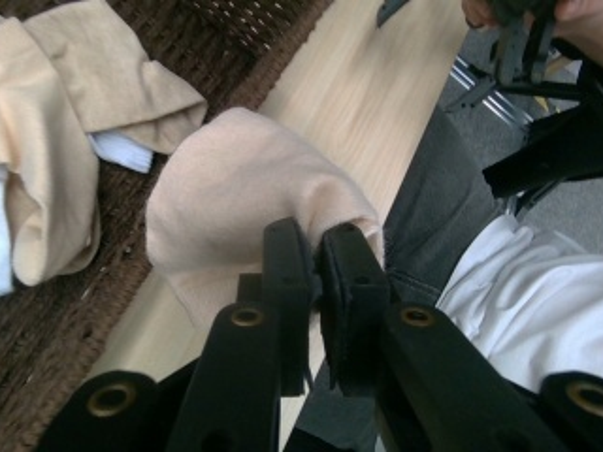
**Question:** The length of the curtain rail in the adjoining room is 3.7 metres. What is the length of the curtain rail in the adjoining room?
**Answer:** The curtain rail in the adjoining room is 3.7 metres long.

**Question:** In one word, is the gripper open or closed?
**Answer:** Closed

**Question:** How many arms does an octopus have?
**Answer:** An octopus has eight arms.

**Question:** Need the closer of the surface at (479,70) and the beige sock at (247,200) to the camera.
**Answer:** the beige sock at (247,200)

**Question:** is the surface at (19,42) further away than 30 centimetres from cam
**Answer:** nope

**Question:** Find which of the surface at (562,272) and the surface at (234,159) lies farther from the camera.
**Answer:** the surface at (562,272)

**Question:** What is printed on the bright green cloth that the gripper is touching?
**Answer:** The cloth at the gripper is not bright green but a pale pinkish beige, and no print is visible on it.

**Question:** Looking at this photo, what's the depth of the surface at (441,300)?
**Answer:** 46.2 centimetres

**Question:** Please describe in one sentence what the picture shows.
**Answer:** A black gripper holds a pale piece of fabric above a light wooden surface, beside a brown woven basket containing more fabric items, while a person in dark trousers and a white garment is partly visible on the right.

